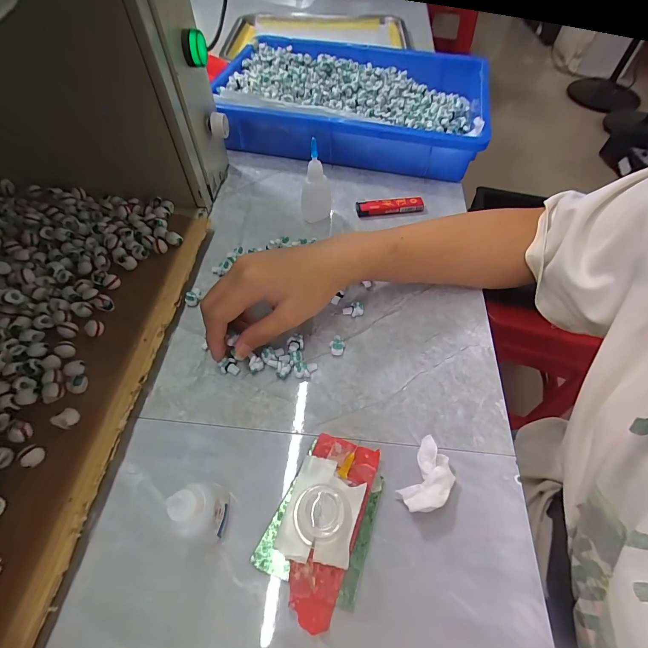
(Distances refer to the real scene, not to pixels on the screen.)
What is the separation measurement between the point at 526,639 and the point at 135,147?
502mm

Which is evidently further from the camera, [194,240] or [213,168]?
[213,168]

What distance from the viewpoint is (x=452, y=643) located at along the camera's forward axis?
0.643 ft

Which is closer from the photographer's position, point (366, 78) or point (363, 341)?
point (363, 341)

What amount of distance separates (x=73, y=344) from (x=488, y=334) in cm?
36.1

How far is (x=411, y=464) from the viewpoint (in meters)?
0.25

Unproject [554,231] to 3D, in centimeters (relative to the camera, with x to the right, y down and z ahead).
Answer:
(19.7, -7.9, 28.9)

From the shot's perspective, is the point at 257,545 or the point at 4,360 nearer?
the point at 257,545

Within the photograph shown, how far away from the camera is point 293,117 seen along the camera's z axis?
410 millimetres

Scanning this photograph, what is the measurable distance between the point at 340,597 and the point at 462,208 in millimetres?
416

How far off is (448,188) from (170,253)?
343 millimetres

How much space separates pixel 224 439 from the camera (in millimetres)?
259

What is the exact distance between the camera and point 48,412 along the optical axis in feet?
0.83

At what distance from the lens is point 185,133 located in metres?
0.33

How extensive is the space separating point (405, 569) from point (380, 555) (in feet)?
0.05

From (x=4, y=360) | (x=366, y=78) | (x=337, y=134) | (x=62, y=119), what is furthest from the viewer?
(x=366, y=78)

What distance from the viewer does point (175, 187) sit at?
0.38m

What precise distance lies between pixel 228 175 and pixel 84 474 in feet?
1.22

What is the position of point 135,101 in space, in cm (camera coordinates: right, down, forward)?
(-16.8, -19.9, 30.3)

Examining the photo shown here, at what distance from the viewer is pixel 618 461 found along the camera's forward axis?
0.22 metres

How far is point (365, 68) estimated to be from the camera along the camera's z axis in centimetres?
53.3

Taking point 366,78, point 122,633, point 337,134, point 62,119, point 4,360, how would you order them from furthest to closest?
point 366,78 → point 337,134 → point 62,119 → point 4,360 → point 122,633

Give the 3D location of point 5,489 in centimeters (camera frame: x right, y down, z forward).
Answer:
(-21.1, 11.0, 22.5)
